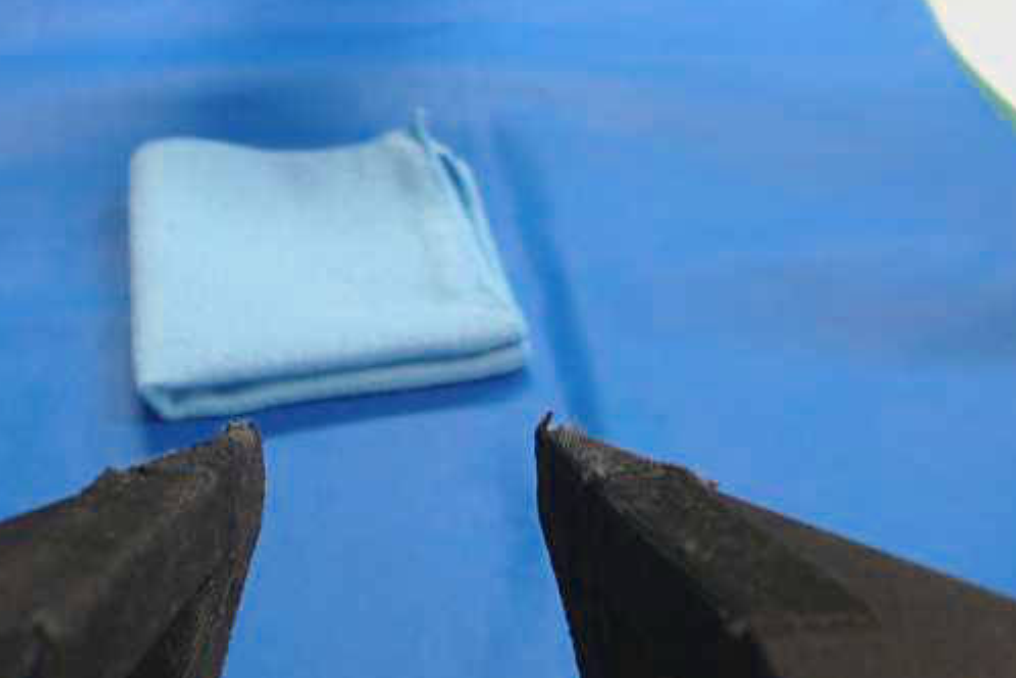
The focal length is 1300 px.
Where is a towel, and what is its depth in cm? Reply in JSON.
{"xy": [321, 268], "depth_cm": 50.3}
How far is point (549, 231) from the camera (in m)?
0.541
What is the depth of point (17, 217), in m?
0.557
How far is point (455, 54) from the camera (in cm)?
64.8
